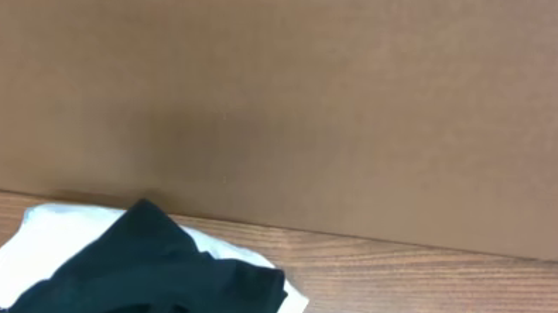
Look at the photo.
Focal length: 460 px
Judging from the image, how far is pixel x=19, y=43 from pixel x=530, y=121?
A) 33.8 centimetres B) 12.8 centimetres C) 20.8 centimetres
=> A
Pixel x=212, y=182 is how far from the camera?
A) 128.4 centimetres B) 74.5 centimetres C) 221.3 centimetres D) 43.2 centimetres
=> D
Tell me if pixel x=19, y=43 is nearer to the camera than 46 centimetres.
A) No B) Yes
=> B
